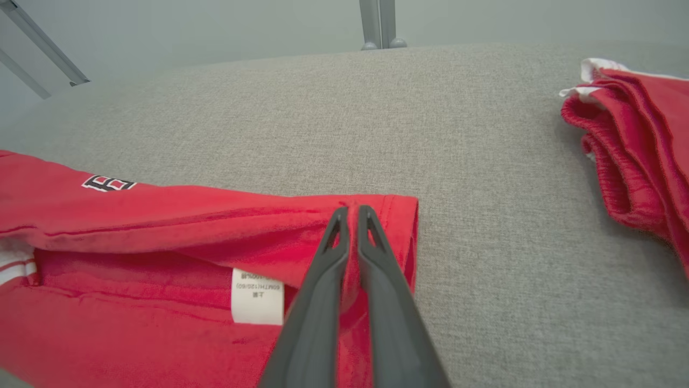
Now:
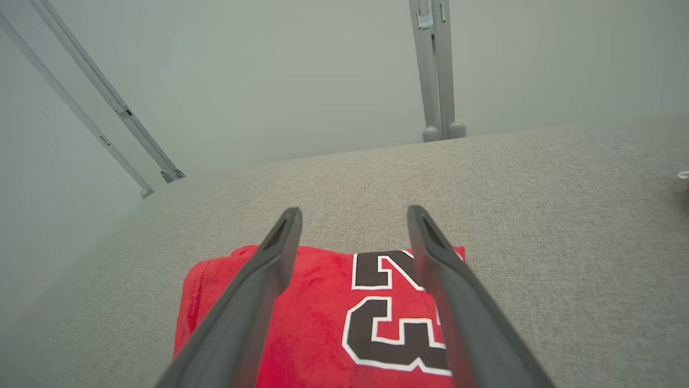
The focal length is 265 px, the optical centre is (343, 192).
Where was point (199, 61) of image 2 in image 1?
out of view
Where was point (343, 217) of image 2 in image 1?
[210, 127]
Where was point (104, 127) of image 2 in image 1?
out of view
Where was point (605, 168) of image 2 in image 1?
[497, 86]
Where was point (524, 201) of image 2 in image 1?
[397, 116]
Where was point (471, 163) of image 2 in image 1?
[366, 74]
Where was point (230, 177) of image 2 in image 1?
[116, 82]
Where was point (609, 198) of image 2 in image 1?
[485, 117]
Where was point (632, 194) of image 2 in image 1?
[511, 114]
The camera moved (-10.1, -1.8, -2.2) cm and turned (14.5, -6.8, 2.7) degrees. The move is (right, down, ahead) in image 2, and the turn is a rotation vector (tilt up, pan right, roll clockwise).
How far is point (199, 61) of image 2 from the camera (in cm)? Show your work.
Same point in image 1: out of view, so can't triangulate
Estimated depth ~ 60.4 cm
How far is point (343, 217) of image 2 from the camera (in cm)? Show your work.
Same point in image 1: (210, 127)
Lens distortion: small
Without the rotation = (210, 127) rotated by (-14.5, 6.8, -2.7) degrees = (249, 202)
Parallax in x = 249 - 343 = -94 px
Pixels from centre = 249 - 343 = -94 px
Depth = (focal length * move right - pixels from centre * move ahead) / parallax = (265 * (-10.1) - (-94) * (-2.2)) / (-94) = (-2676.5 - 206.8) / (-94) = -2883.3 / (-94) = 30.7 cm
